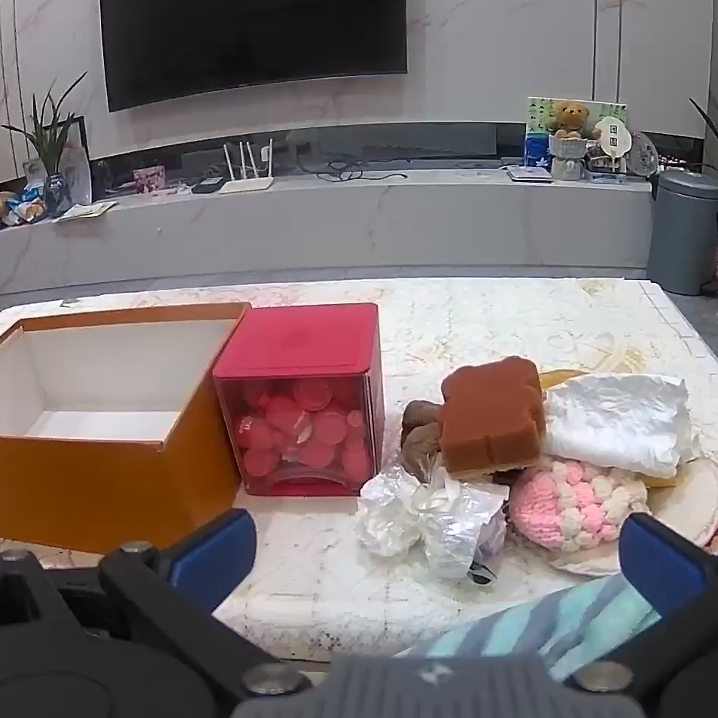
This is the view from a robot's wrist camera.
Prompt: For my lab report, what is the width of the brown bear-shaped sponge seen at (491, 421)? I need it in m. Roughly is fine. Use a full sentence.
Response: Measured across, the brown bear-shaped sponge seen at (491, 421) comes to 0.07 m.

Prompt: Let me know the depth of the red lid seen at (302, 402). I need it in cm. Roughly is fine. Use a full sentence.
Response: The z-distance from the camera to the red lid seen at (302, 402) is 40 cm.

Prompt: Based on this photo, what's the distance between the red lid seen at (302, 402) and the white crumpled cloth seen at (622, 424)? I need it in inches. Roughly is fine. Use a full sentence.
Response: The actual distance between the red lid seen at (302, 402) and the white crumpled cloth seen at (622, 424) is close to 9 in.

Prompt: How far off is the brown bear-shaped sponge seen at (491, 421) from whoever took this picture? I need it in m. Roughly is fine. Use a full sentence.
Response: The brown bear-shaped sponge seen at (491, 421) sits 0.36 m from the camera.

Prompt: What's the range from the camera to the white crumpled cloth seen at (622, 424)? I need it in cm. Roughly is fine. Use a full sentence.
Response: Looking through the camera, the white crumpled cloth seen at (622, 424) is about 38 cm away.

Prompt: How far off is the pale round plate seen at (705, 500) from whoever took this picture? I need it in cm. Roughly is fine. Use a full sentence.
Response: Relative to the camera, the pale round plate seen at (705, 500) sits at a depth of 36 cm.

